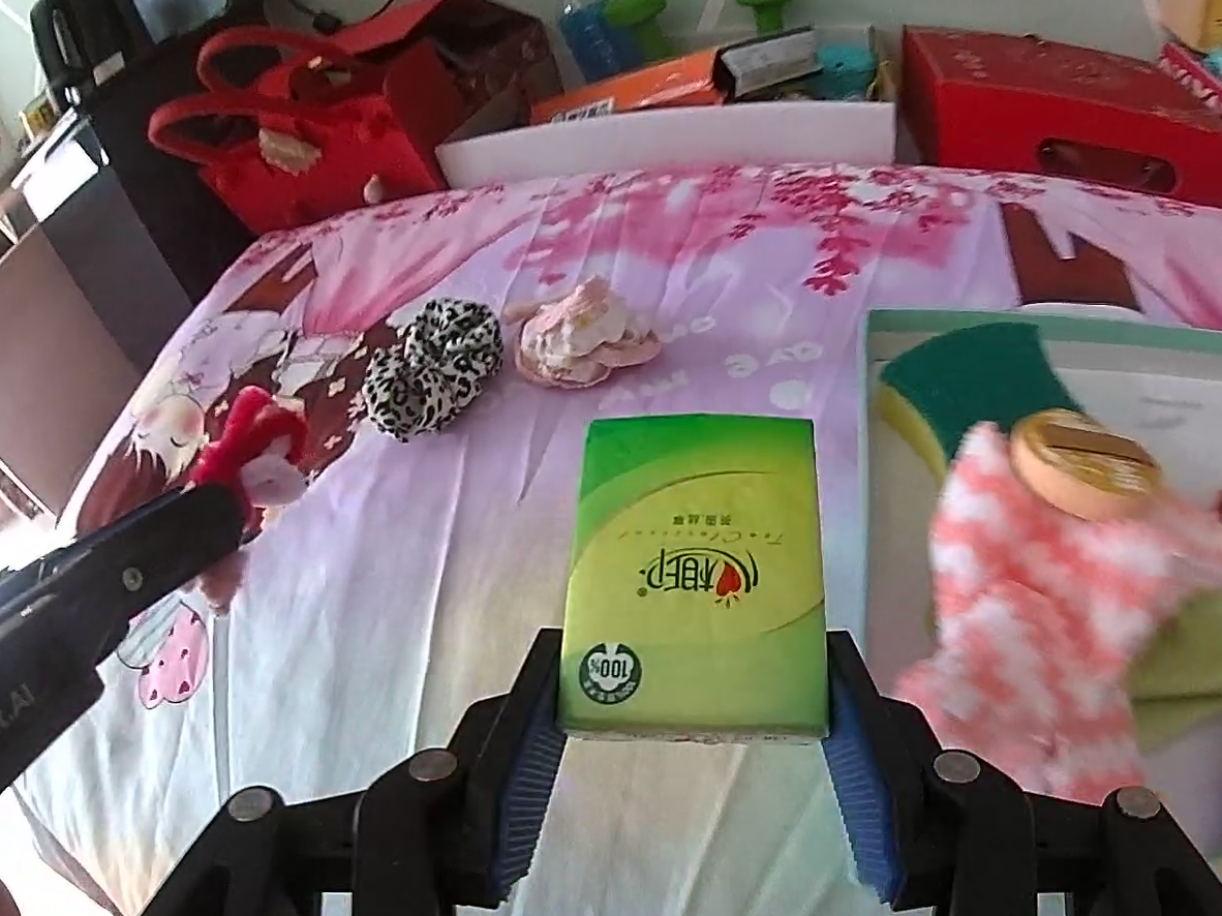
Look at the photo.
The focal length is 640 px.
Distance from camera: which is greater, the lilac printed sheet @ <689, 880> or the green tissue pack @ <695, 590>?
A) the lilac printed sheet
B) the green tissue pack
A
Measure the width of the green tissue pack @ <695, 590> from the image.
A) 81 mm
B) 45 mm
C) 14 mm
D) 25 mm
B
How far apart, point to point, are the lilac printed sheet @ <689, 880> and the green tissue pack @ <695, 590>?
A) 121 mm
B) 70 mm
A
